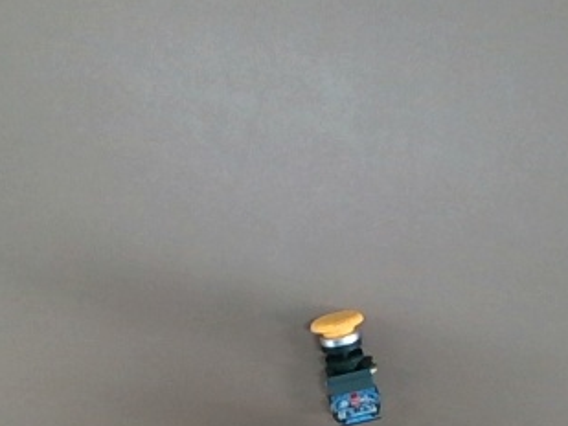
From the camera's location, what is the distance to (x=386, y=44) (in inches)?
20.83

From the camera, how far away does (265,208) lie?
1.744 feet

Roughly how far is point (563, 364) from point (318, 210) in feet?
0.72

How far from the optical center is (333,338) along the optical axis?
507 millimetres

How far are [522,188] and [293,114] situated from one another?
17.7 centimetres

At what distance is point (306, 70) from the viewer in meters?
0.53

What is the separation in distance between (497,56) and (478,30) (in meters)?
0.02

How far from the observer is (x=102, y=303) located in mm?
533

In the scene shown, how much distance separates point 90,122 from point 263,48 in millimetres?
137

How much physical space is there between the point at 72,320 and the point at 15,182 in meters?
0.11

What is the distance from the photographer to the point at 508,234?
533 millimetres

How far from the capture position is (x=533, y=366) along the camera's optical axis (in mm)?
535

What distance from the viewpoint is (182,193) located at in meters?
0.53

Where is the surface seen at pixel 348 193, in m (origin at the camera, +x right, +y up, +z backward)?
(0.047, 0.013, -0.532)

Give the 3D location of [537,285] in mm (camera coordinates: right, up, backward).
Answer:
(190, -55, -534)

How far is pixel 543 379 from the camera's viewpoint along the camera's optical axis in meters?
0.54

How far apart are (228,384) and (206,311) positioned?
5.9 cm

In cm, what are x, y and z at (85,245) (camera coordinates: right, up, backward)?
(-14.9, -2.5, -53.2)
